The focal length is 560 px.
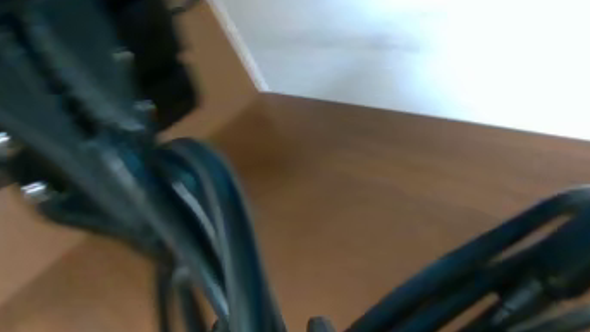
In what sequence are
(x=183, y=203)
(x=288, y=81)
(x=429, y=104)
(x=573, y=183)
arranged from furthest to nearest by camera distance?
1. (x=288, y=81)
2. (x=429, y=104)
3. (x=573, y=183)
4. (x=183, y=203)

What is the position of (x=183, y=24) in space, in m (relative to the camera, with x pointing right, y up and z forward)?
(-0.216, 0.273, 1.067)

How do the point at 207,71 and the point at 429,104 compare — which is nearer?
the point at 429,104

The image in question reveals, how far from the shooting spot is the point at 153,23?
7.48 inches

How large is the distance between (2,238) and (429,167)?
713 millimetres

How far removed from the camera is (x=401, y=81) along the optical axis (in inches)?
33.27

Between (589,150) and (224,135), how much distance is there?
0.668 meters

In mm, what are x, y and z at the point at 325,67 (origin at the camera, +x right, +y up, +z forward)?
(53, 170, 966)

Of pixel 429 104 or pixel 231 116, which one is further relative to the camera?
pixel 231 116

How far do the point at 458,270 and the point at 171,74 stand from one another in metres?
0.126

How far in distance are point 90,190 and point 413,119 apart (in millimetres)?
772

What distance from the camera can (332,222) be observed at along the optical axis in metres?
0.744

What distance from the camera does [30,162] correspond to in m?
0.157

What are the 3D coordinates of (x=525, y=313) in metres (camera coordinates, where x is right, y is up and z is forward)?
(0.047, -0.030, 0.116)

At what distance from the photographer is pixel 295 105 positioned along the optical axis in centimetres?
108.3

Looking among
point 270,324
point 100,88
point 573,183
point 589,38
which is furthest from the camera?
point 573,183

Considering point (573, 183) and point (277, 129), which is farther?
point (277, 129)

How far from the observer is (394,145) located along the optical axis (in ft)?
2.711

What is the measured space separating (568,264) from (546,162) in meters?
0.587

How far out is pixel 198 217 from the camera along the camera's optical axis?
11.0cm

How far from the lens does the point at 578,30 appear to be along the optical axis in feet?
1.906

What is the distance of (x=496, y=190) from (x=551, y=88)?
134 millimetres

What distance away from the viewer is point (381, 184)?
2.508 ft
